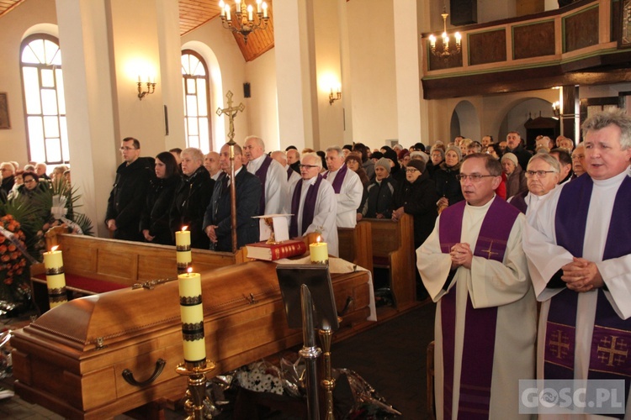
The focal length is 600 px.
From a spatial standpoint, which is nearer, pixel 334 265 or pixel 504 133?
pixel 334 265

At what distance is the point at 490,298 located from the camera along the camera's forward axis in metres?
3.02

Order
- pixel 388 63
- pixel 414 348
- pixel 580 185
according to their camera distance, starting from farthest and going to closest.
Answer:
pixel 388 63, pixel 414 348, pixel 580 185

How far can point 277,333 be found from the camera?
343 cm

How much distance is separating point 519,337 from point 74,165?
6.61 meters

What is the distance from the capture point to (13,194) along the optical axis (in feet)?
24.8

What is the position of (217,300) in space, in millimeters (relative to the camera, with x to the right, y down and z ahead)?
(-521, 481, 3197)

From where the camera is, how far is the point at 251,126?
20.7 metres

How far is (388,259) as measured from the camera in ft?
20.6

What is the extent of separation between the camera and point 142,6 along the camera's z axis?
320 inches

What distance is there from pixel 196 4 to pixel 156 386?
15.3 metres

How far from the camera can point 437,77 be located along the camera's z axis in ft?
48.2

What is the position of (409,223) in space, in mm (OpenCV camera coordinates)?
(981, 136, 6289)

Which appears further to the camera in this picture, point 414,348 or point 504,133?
point 504,133

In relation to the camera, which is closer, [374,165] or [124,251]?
[124,251]

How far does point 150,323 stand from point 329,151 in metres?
3.97

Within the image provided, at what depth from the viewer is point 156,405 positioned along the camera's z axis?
2967 mm

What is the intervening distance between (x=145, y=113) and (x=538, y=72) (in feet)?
30.9

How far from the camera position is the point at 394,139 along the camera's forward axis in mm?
18984

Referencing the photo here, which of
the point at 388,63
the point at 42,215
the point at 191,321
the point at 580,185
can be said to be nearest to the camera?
the point at 191,321

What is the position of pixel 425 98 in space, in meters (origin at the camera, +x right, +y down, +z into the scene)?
(2.71, -2.75, 14.87)

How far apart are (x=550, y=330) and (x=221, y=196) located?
3.27 m

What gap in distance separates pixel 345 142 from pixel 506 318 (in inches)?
326
